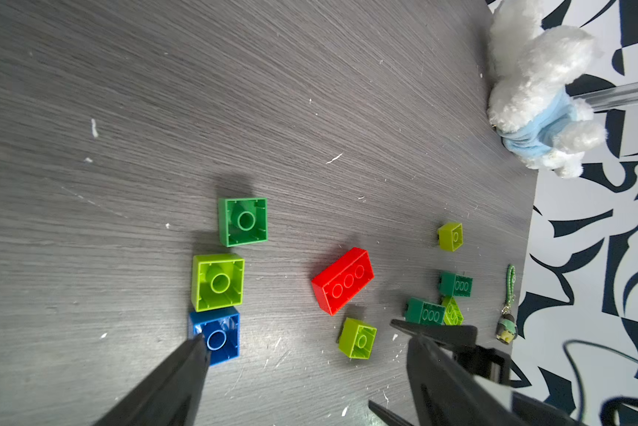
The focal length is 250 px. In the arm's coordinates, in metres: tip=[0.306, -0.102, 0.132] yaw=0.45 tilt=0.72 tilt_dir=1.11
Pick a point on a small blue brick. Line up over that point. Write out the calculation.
Small blue brick: pixel (215, 322)
Where the gripper would land: (223, 283)
Offset right in the image: about -0.005 m
Offset up in the image: about -0.026 m
Image right, in the arm's axes = (cos(yaw), sin(yaw)) = (cos(0.45), sin(0.45)) = (0.900, 0.435)
Image up, in the arm's axes = (-sin(yaw), cos(yaw)) = (-0.435, 0.900)
Move = offset right * image right + offset up * image up = -0.005 * (0.900, 0.435) + (-0.026) * (-0.435, 0.900) = (0.007, -0.026) m
Goal = tip + move = (0.306, -0.102) + (0.007, -0.026) = (0.313, -0.128) m
Length of the move = sqrt(0.007^2 + (-0.026)^2) = 0.027 m
Lined up already (within 0.02 m)? 0.027 >= 0.02, so no
